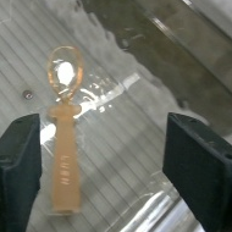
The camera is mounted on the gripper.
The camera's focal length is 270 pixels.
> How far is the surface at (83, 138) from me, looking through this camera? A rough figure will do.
Approximately 21 cm.
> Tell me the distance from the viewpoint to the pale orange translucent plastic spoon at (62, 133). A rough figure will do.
Approximately 20 cm.
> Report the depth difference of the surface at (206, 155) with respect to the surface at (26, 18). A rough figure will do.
Approximately -15 cm.
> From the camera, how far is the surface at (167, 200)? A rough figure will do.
Approximately 21 cm.
